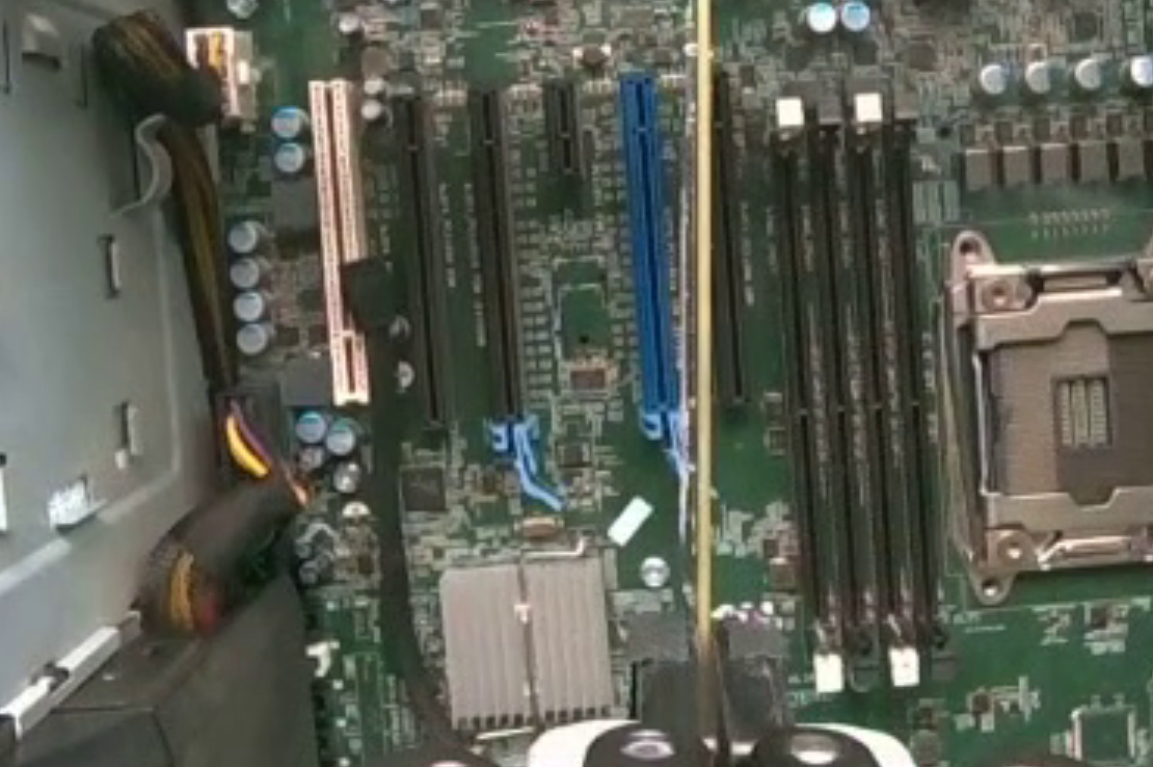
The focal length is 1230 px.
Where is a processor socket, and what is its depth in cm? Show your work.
Pixel: (1079, 394)
Edges: (1072, 263), (1090, 564)
Size in pixels = sqrt((1090 - 1072)**2 + (564 - 263)**2) = 302 px
Physical size ~ 8.3 cm
Distance from the camera = focal length * physical size / size in pixels = 1230 * 8.3 / 302 = 33.8 cm
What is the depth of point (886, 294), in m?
0.33
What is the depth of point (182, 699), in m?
0.24
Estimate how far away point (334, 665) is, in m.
0.34
